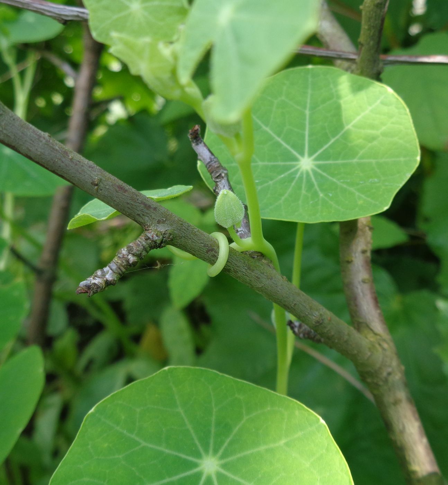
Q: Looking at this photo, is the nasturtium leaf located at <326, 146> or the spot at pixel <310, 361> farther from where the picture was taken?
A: spot at pixel <310, 361>
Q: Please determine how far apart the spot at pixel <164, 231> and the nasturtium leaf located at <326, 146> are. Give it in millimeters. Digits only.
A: 87
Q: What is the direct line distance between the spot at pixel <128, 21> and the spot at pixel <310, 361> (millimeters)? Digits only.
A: 201
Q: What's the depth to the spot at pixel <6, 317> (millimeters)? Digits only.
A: 236
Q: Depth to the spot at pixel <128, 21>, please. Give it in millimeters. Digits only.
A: 135
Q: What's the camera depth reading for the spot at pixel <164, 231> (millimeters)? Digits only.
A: 134
